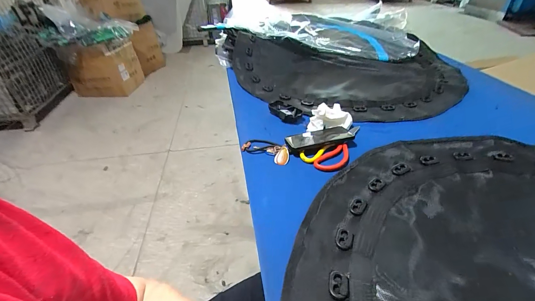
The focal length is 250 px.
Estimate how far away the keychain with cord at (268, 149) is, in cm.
62.9
